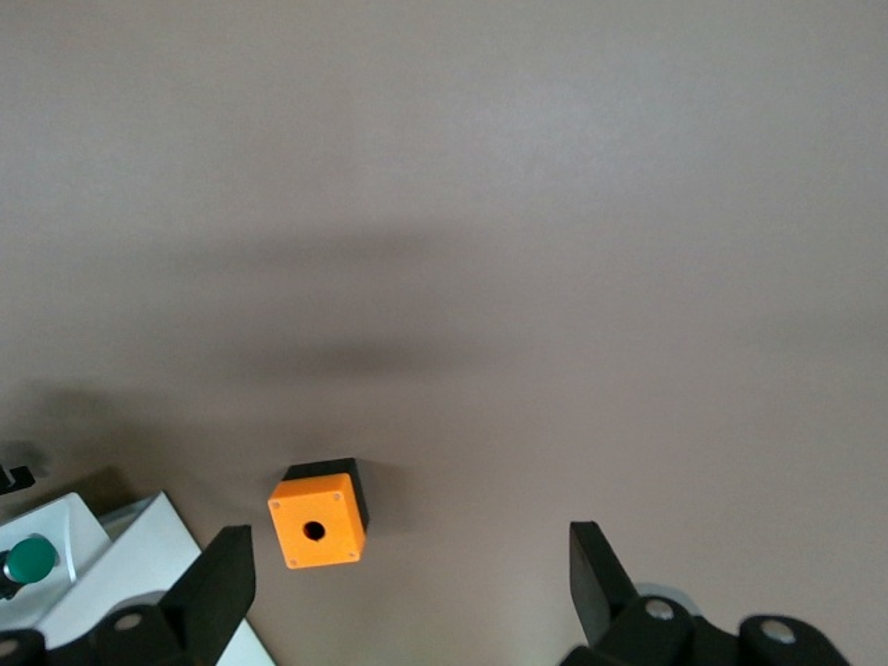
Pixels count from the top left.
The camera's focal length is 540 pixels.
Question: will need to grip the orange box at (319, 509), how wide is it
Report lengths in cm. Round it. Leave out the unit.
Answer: 9

